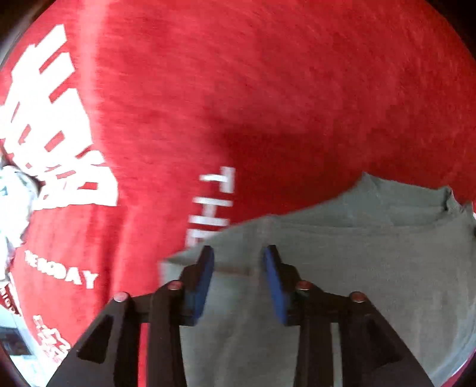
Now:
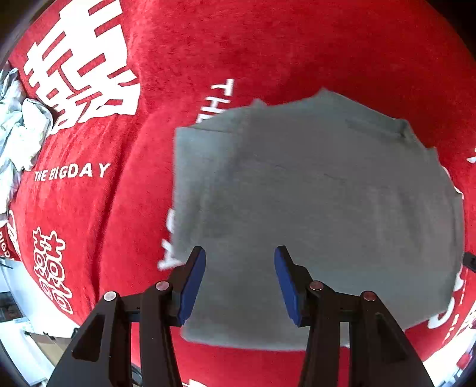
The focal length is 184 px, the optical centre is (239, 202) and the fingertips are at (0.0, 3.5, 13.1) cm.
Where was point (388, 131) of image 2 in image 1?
[430, 208]
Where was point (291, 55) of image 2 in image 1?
[315, 133]
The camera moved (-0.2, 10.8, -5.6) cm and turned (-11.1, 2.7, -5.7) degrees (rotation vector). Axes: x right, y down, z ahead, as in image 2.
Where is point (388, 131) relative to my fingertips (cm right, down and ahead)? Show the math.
In image 1: (430, 208)
Lens distortion: too large to triangulate
Depth by eye ≈ 18.9 cm
Right of the camera ≈ 22.0 cm
Down from the camera ≈ -10.4 cm
Offset = (right, down, depth) − fingertips = (22.0, -10.4, 18.9) − (0.0, 3.5, 13.1) = (22.0, -13.9, 5.8) cm
Is that point where the fingertips would close? no
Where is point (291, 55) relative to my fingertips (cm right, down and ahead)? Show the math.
In image 1: (315, 133)
Lens distortion: too large to triangulate
Depth by eye ≈ 15.6 cm
Right of the camera ≈ 6.1 cm
Down from the camera ≈ -17.0 cm
Offset = (right, down, depth) − fingertips = (6.1, -17.0, 15.6) − (0.0, 3.5, 13.1) = (6.1, -20.5, 2.5) cm
Is that point where the fingertips would close? no
